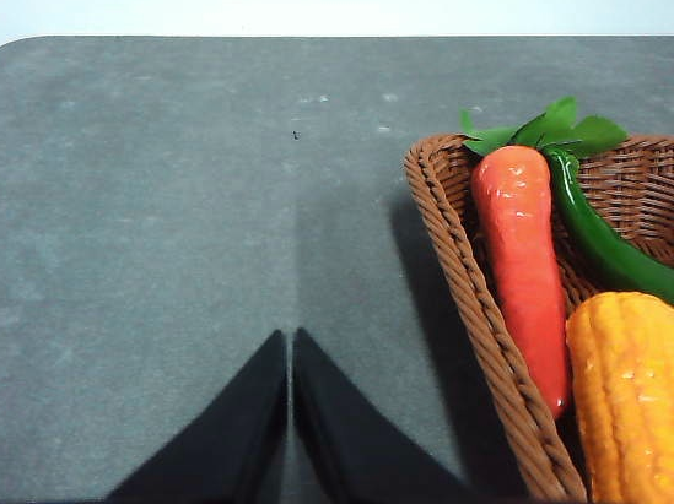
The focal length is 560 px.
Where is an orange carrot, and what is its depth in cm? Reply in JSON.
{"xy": [511, 190], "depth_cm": 28.4}
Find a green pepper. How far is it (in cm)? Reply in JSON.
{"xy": [623, 267], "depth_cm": 28.2}
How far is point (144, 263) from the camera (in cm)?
33.5
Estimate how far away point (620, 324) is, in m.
0.214
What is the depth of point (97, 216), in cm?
37.5
